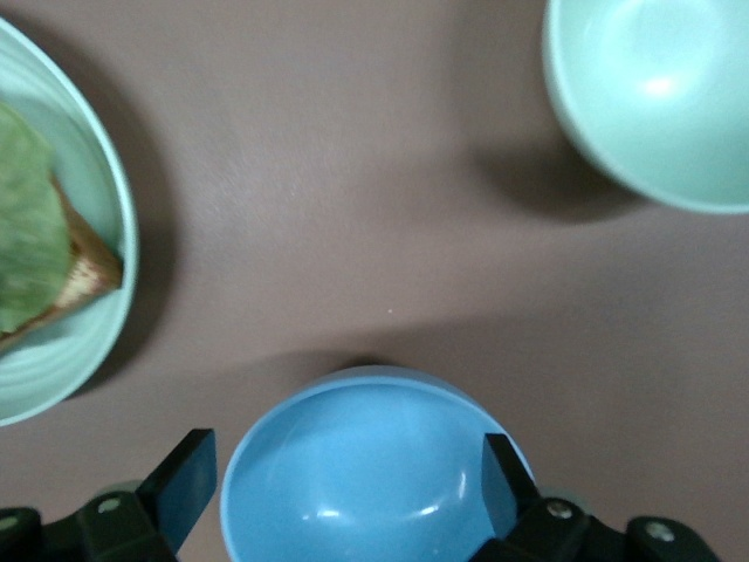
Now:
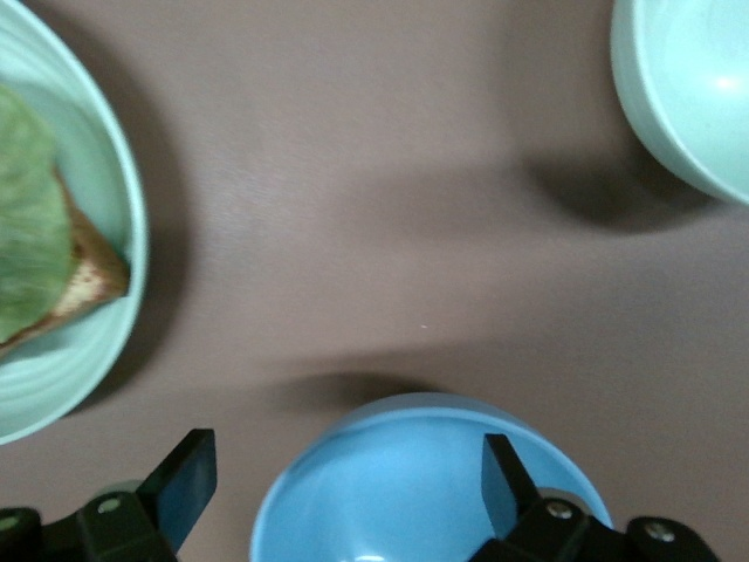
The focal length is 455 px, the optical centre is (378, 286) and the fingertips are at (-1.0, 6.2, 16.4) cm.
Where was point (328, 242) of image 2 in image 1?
[301, 236]
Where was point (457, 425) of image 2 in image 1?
[408, 394]
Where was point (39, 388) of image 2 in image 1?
[44, 373]
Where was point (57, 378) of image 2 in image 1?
[61, 364]
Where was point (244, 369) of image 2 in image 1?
[230, 352]
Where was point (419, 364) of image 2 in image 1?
[387, 344]
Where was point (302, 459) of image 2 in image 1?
[265, 424]
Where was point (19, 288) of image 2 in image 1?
[23, 283]
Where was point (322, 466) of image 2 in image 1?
[285, 431]
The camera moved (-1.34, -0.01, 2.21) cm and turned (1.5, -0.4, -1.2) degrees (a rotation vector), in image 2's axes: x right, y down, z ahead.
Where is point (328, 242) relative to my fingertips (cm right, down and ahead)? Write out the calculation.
Same point in image 1: (301, 236)
Lens distortion: small
With the camera's turn undone = (301, 236) rotated by (-1.5, 0.4, 1.2) degrees = (305, 247)
Parallax in x = 305 - 328 = -23 px
Pixels from centre = 305 - 378 = -73 px
Depth = (focal length * move right - pixels from centre * move ahead) / parallax = (455 * (-1.34) - (-73) * 2.21) / (-23) = (-609.7 - (-161.33)) / (-23) = -448.37 / (-23) = 19.5 cm
Right of the camera = (x - centre x) * depth / focal length = (328 - 378) * 19.5 / 455 = -2.1 cm
Down from the camera = (y - centre y) * depth / focal length = (242 - 286) * 19.5 / 455 = -1.9 cm
Offset = (right, down, depth) - fingertips = (-2.1, -1.9, 19.5) - (-1.0, 6.2, 16.4) = (-1.1, -8.1, 3.1) cm
Between the fingers? no
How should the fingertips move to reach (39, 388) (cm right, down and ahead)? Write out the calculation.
Same point in image 1: (44, 373)
Lens distortion: small
With the camera's turn undone = (44, 373) rotated by (-1.5, 0.4, 1.2) degrees = (45, 378)
Parallax in y = 378 - 388 = -10 px
Pixels from centre = 378 - 286 = 92 px
Depth = (focal length * move down - pixels from centre * move ahead) / parallax = (455 * (-0.01) - 92 * 2.21) / (-10) = (-4.55 - 203.32) / (-10) = -207.87 / (-10) = 20.8 cm
Right of the camera ~ -15.7 cm
Down from the camera ~ 4.7 cm
Offset = (right, down, depth) - fingertips = (-15.7, 4.7, 20.8) - (-1.0, 6.2, 16.4) = (-14.7, -1.5, 4.4) cm
Between the fingers? no
